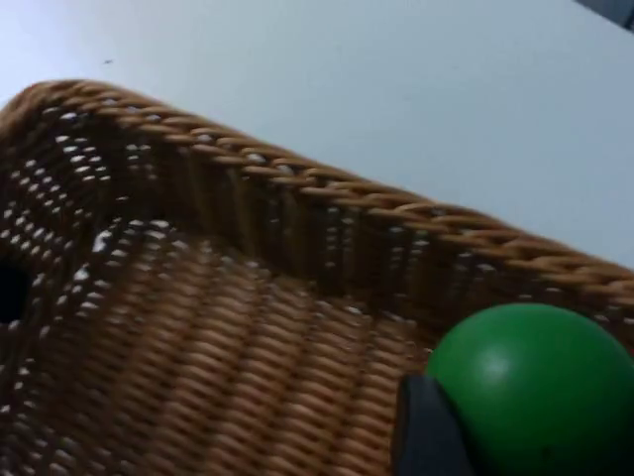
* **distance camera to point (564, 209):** 14.1 inches
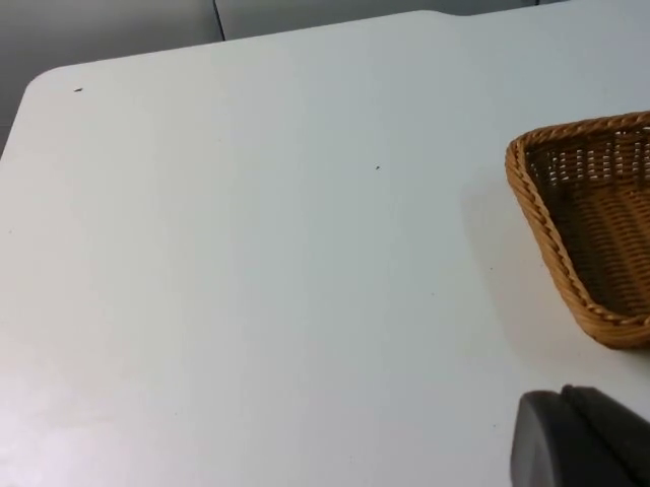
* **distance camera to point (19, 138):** 27.0 inches
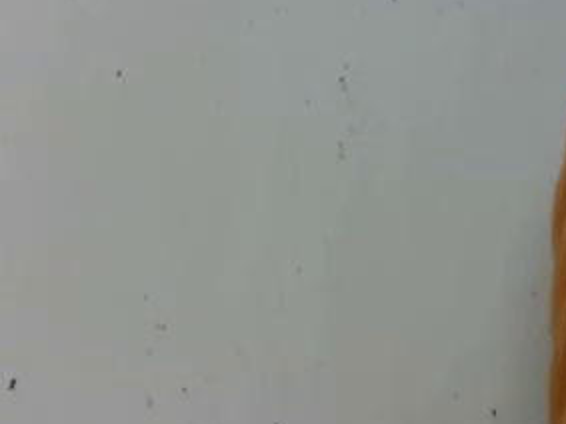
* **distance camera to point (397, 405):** 8.2 inches
